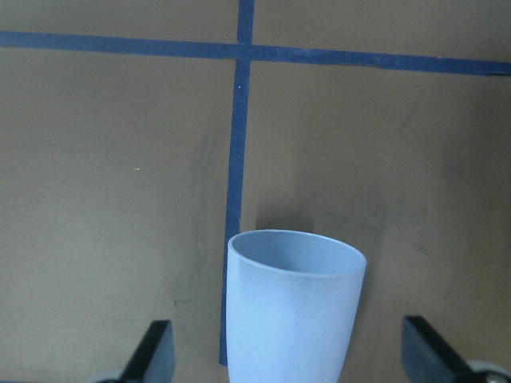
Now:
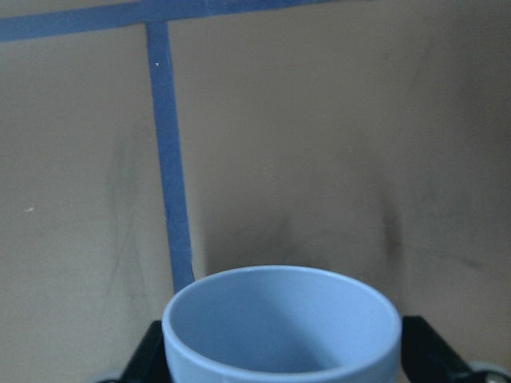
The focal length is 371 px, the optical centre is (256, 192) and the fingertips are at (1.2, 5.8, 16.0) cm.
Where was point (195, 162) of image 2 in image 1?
[253, 155]
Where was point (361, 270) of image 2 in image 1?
[348, 242]
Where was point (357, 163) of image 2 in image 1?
[358, 173]
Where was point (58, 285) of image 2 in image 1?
[150, 221]
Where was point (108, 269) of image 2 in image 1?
[183, 216]
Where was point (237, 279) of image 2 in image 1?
[270, 235]
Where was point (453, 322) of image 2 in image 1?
[403, 285]
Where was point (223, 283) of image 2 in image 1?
[259, 236]
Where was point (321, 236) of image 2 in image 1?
[326, 216]
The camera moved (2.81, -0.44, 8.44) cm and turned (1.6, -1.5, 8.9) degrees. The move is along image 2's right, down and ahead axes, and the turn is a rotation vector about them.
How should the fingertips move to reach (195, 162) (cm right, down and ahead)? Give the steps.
Match in image 1: (253, 155)
Lens distortion: small
With the camera's turn undone = (253, 155) rotated by (-1.6, 1.5, -8.9) degrees = (258, 166)
Shift in x = 258 - 195 = 63 px
Pixels from centre = 258 - 256 = 2 px
Depth = (focal length * move right - pixels from centre * move ahead) / shift = (371 * 2.81 - 2 * 8.44) / 63 = (1042.51 - 16.88) / 63 = 1025.63 / 63 = 16.3 cm
Right of the camera = (x - centre x) * depth / focal length = (195 - 256) * 16.3 / 371 = -2.7 cm
Down from the camera = (y - centre y) * depth / focal length = (162 - 192) * 16.3 / 371 = -1.3 cm
Offset = (right, down, depth) - fingertips = (-2.7, -1.3, 16.3) - (1.2, 5.8, 16.0) = (-3.9, -7.1, 0.3) cm
Would closing now pinch that exact spot? no
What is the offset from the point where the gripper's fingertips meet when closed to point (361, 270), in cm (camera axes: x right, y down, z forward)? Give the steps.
Match in image 1: (348, 242)
Lens distortion: small
With the camera's turn undone = (348, 242) rotated by (-1.6, 1.5, -8.9) degrees = (366, 237)
Shift in y = 237 - 270 = -33 px
Pixels from centre = 237 - 192 = 45 px
Depth = (focal length * move down - pixels from centre * move ahead) / shift = (371 * (-0.44) - 45 * 8.44) / (-33) = (-163.24 - 379.8) / (-33) = -543.04 / (-33) = 16.5 cm
Right of the camera = (x - centre x) * depth / focal length = (361 - 256) * 16.5 / 371 = 4.7 cm
Down from the camera = (y - centre y) * depth / focal length = (270 - 192) * 16.5 / 371 = 3.5 cm
Offset = (right, down, depth) - fingertips = (4.7, 3.5, 16.5) - (1.2, 5.8, 16.0) = (3.5, -2.3, 0.5) cm
Would closing now pinch that exact spot? no
